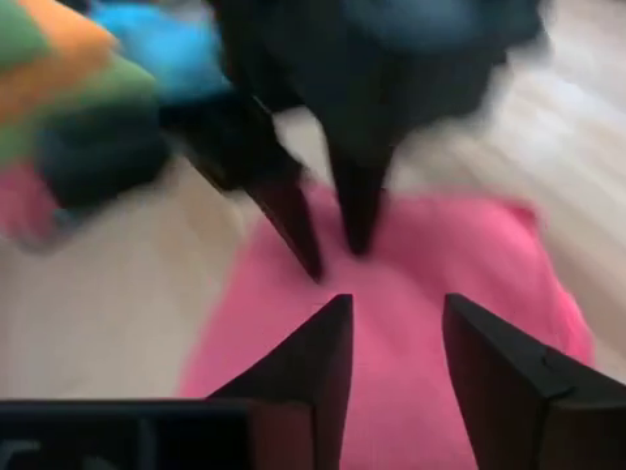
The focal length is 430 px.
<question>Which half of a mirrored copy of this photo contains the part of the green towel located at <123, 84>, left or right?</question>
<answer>Right</answer>
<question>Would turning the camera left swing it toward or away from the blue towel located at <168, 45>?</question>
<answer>Toward</answer>
